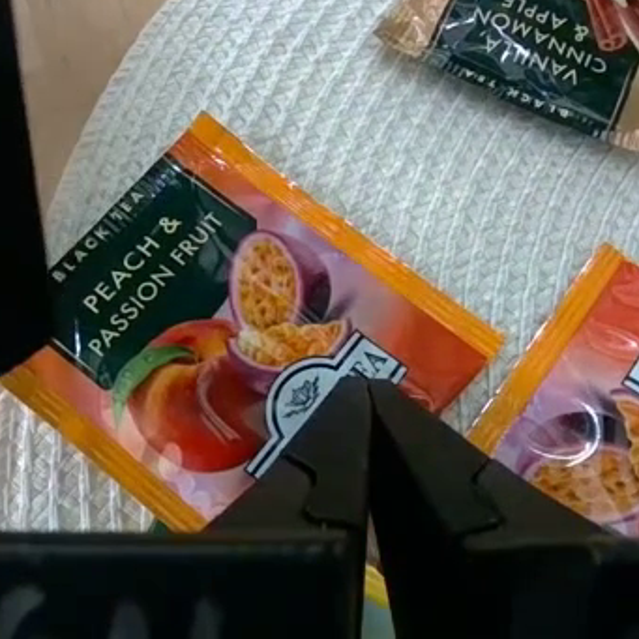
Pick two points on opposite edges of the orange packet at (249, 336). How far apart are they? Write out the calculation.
Physical size ≈ 5.8 cm
Edge pixels: (122, 484), (348, 224)
Size in the image = √((348 − 122)² + (484 − 224)²) = 344 px
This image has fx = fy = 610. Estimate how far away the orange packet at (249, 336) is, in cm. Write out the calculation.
Distance = focal length × physical size ÷ size in the image = 610 × 5.8 ÷ 344 = 10.3 cm
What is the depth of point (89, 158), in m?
0.11
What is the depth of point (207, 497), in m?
0.10
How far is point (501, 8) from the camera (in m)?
0.12
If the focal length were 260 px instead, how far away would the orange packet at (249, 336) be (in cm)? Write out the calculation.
Distance = focal length × physical size ÷ size in the image = 260 × 5.8 ÷ 344 = 4.4 cm
